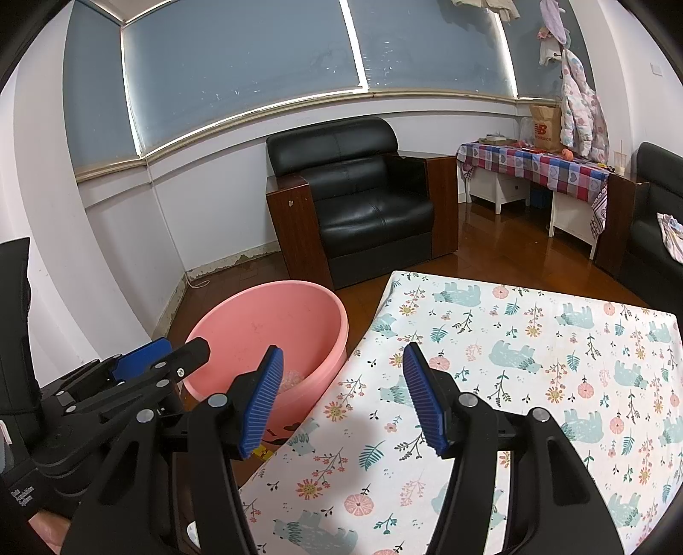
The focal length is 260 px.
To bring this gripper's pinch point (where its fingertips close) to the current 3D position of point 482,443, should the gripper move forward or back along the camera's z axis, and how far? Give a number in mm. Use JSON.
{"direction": "back", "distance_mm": 77}

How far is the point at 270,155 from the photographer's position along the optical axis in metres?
1.405

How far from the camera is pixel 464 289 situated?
0.340 meters

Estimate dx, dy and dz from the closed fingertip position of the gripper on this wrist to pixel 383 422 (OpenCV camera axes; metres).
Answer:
(0.037, 0.095, 0.090)

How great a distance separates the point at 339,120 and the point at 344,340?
1638 millimetres

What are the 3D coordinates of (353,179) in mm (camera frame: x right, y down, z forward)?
(63, -589, 1441)

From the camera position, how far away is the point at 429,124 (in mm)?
1664

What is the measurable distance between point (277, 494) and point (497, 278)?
1.272m

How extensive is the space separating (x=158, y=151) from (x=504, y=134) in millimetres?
2814

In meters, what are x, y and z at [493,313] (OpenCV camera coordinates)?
(0.196, 0.041, 0.300)

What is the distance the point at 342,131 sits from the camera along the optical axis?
4.717 ft

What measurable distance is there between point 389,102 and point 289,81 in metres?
0.696

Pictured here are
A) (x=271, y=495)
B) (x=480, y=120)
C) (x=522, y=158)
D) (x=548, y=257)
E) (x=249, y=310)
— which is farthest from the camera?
(x=480, y=120)

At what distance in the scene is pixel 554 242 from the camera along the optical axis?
1276mm

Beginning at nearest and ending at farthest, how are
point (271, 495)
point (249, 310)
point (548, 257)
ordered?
point (271, 495), point (249, 310), point (548, 257)

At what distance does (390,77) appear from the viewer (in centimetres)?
142.4

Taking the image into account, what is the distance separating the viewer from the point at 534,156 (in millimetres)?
1182

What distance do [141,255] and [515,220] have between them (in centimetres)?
250.1

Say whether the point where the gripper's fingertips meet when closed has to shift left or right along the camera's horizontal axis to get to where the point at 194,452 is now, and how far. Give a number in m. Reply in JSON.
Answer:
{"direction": "left", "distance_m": 0.039}

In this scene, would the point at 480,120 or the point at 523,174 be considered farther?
the point at 480,120

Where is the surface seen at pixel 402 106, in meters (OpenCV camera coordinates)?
(0.421, -1.237, 1.527)

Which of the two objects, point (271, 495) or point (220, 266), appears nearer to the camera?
point (271, 495)

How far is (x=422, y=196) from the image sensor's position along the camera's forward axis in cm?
119.7

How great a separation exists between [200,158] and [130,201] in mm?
536

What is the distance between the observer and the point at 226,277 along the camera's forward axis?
169.2 centimetres

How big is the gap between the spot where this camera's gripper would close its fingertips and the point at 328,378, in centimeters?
14.4

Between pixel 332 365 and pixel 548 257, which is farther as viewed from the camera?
pixel 548 257
